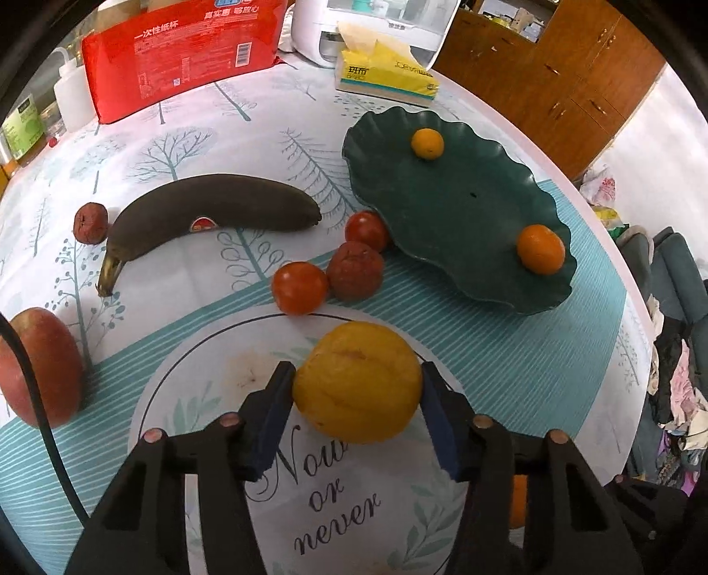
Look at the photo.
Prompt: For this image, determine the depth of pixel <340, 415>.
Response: 92 millimeters.

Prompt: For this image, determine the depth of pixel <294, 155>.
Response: 201 millimeters.

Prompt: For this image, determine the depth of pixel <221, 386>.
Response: 120 millimeters.

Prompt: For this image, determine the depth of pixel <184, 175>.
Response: 171 millimeters.

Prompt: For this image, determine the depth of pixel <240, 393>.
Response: 121 millimeters.

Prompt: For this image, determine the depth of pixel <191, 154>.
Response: 182 millimeters.

